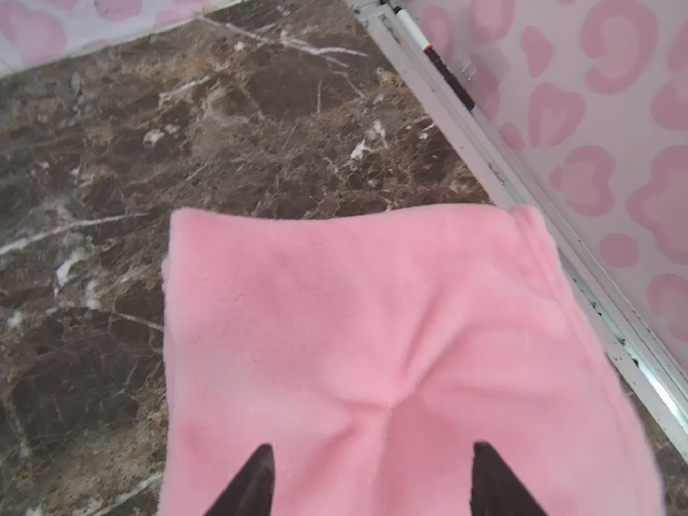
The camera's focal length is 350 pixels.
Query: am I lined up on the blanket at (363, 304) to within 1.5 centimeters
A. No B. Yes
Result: A.
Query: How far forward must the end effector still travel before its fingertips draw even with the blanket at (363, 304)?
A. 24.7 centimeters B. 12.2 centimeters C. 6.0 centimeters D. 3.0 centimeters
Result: B.
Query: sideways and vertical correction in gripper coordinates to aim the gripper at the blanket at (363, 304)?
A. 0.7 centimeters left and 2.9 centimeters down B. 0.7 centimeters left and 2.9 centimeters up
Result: A.
